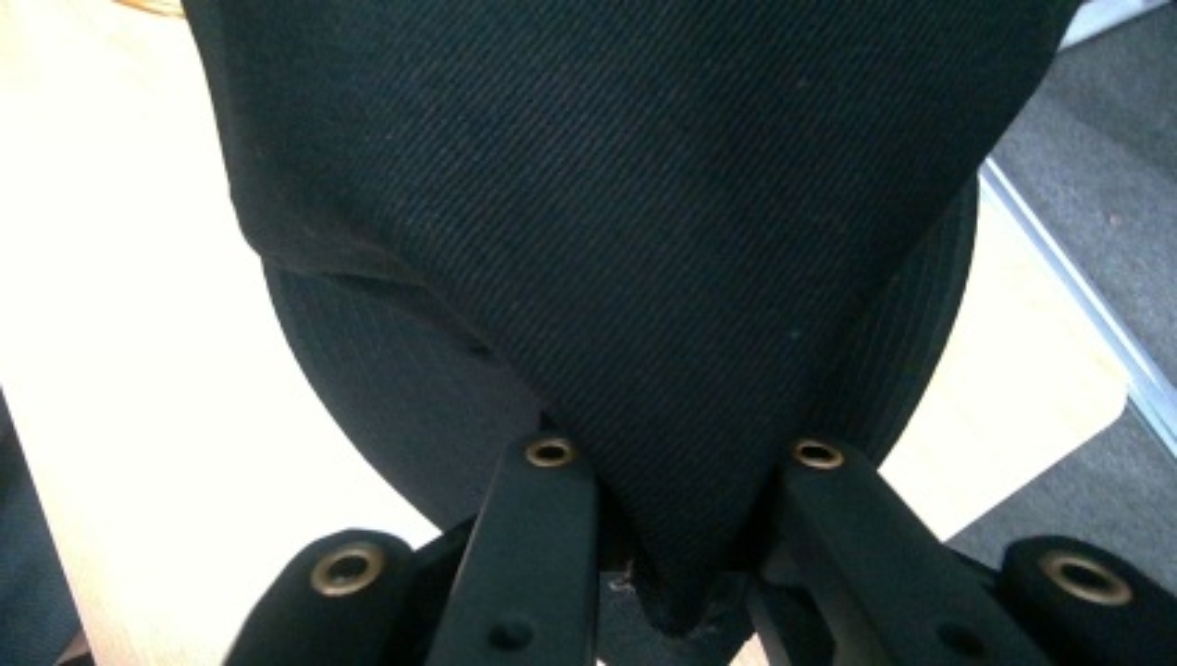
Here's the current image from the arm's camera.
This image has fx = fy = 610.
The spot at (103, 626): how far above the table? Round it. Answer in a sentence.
Its height is 0.00 m.

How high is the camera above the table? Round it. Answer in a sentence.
The camera is at 0.36 m.

